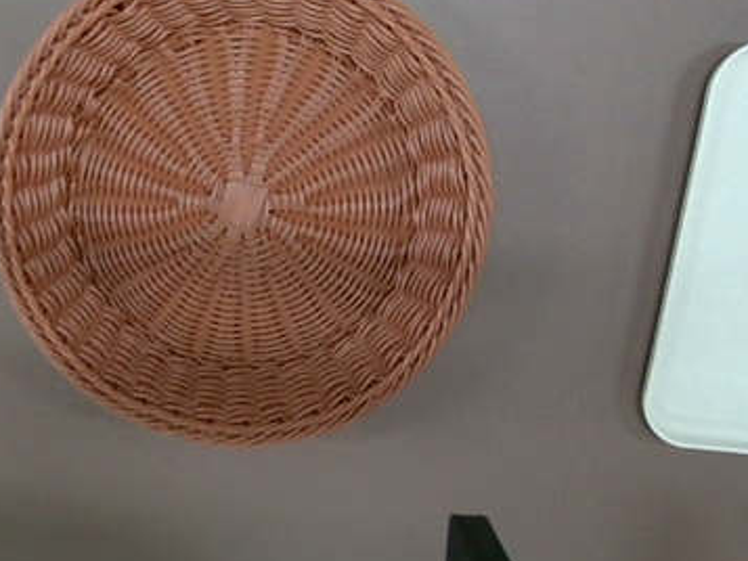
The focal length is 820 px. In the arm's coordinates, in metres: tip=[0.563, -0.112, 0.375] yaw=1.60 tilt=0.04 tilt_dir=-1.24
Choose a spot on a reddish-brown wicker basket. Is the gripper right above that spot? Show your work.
Reddish-brown wicker basket: pixel (242, 166)
Spot straight below the gripper: (274, 247)
Error right in the image: about -0.020 m
Error up in the image: about 0.052 m
Image right, in the arm's axes = (cos(yaw), sin(yaw)) = (cos(1.60), sin(1.60)) = (-0.029, 1.000)
Image up, in the arm's axes = (-sin(yaw), cos(yaw)) = (-1.000, -0.029)
Move = error right * image right + error up * image up = -0.020 * (-0.029, 1.000) + 0.052 * (-1.000, -0.029) = (-0.051, -0.022) m
Target = tip + move = (0.563, -0.112) + (-0.051, -0.022) = (0.512, -0.134) m
Length of the move = sqrt((-0.051)^2 + (-0.022)^2) = 0.056 m
Lined up (within 0.02 m)? 0.056 >= 0.02, so no
